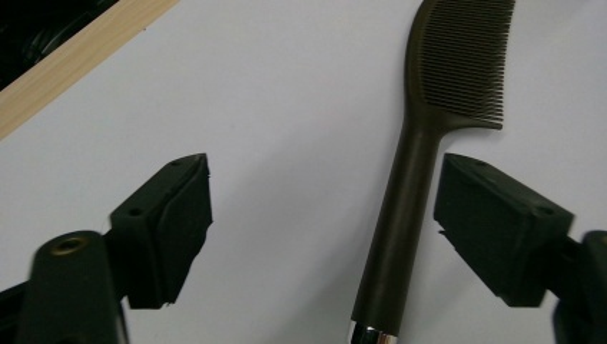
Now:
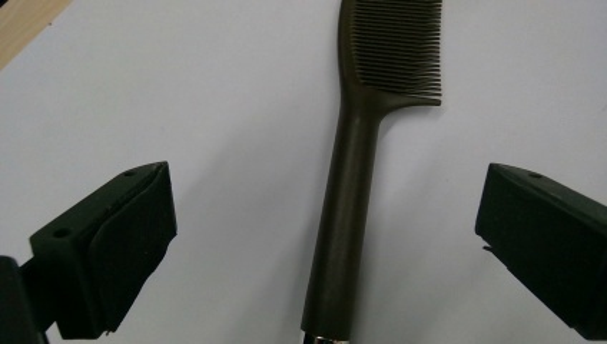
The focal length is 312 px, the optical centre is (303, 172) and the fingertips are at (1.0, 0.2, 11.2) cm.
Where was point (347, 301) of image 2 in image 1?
[398, 296]
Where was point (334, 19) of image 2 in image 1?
[403, 43]
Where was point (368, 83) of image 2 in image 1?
[432, 103]
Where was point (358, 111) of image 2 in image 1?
[421, 126]
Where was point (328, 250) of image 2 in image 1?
[384, 247]
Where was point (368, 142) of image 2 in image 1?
[429, 155]
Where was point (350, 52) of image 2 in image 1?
[416, 73]
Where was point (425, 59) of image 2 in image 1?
[490, 86]
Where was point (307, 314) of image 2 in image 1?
[358, 305]
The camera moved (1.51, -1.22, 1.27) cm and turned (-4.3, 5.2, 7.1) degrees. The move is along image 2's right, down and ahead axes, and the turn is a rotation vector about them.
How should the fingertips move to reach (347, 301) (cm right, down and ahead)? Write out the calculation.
Same point in image 1: (398, 296)
Lens distortion: small
Corrected for the turn = (398, 296) rotated by (4.3, -5.2, -7.1) degrees = (378, 257)
Disparity in y = 257 − 301 = -44 px
Pixels from centre = 257 − 172 = 85 px
Depth = (focal length × move down − pixels from centre × move ahead) / disparity = (312 × (-1.22) − 85 × 1.27) / (-44) = (-380.64 − 107.95) / (-44) = -488.59 / (-44) = 11.1 cm
Right of the camera = (x − centre x) × depth / focal length = (347 − 303) × 11.1 / 312 = 1.6 cm
Down from the camera = (y − centre y) × depth / focal length = (301 − 172) × 11.1 / 312 = 4.6 cm
Offset = (right, down, depth) − fingertips = (1.6, 4.6, 11.1) − (1.0, 0.2, 11.2) = (0.6, 4.4, -0.1) cm
Is that point where the fingertips would close? no
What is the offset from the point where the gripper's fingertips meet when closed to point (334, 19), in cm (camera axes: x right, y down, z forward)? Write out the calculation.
Same point in image 1: (403, 43)
Lens distortion: small
Corrected for the turn = (403, 43) rotated by (4.3, -5.2, -7.1) degrees = (357, 8)
Disparity in x = 357 − 334 = 23 px
Pixels from centre = 357 − 303 = 54 px
Depth = (focal length × move right − pixels from centre × move ahead) / disparity = (312 × 1.51 − 54 × 1.27) / 23 = (471.12 − 68.58) / 23 = 402.54 / 23 = 17.5 cm
Right of the camera = (x − centre x) × depth / focal length = (334 − 303) × 17.5 / 312 = 1.7 cm
Down from the camera = (y − centre y) × depth / focal length = (19 − 172) × 17.5 / 312 = -8.6 cm
Offset = (right, down, depth) − fingertips = (1.7, -8.6, 17.5) − (1.0, 0.2, 11.2) = (0.7, -8.8, 6.3) cm
Is that point where the fingertips would close? no
